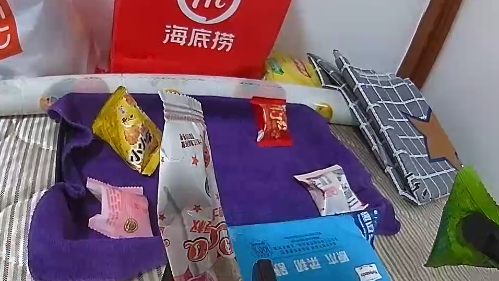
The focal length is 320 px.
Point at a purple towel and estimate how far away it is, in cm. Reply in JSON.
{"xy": [265, 171], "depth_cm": 36.8}
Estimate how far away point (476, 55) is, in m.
0.507
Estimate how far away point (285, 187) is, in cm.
35.4
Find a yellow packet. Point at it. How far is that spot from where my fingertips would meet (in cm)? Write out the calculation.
Where the fingertips would meet: pixel (219, 270), depth: about 13.1 cm
Yellow packet: pixel (130, 139), depth: about 29.9 cm
Ahead = object depth - fingertip depth = 29.9 - 13.1 = 16.8 cm
Right of the fingertips: about -8.6 cm
Down from the fingertips: about -8.0 cm
Distance = sqrt(ahead^2 + right^2 + down^2) = sqrt(16.8^2 + (-8.6)^2 + (-8.0)^2) = 20.5 cm
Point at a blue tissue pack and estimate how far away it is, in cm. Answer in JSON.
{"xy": [312, 265], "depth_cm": 21.2}
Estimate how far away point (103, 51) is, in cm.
45.3
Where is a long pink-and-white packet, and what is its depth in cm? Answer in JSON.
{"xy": [198, 228], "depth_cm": 9.8}
